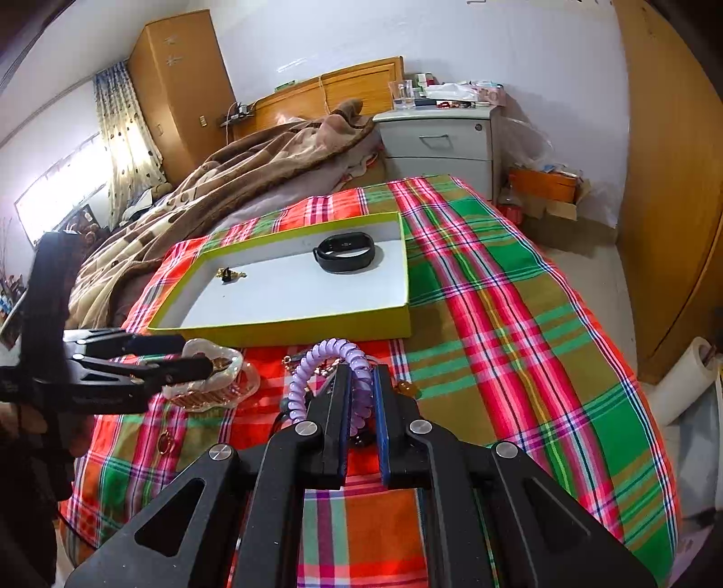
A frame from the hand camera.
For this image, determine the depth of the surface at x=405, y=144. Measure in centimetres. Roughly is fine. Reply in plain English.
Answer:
In this image, the depth of the surface at x=405, y=144 is roughly 83 centimeters.
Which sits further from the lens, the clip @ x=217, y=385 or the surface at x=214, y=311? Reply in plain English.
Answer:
Of the two, the surface at x=214, y=311 and the clip @ x=217, y=385, the farther is the surface at x=214, y=311.
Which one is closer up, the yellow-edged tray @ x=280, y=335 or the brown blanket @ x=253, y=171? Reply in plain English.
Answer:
Measured from the camera, the closer of the yellow-edged tray @ x=280, y=335 and the brown blanket @ x=253, y=171 is the yellow-edged tray.
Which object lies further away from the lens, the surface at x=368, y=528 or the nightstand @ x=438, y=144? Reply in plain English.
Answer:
Given the surface at x=368, y=528 and the nightstand @ x=438, y=144, the farther one from the lens is the nightstand @ x=438, y=144.
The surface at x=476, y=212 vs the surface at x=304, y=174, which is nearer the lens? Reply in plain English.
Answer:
Comparing how far the surface at x=476, y=212 and the surface at x=304, y=174 are from the camera, the nearer is the surface at x=476, y=212.
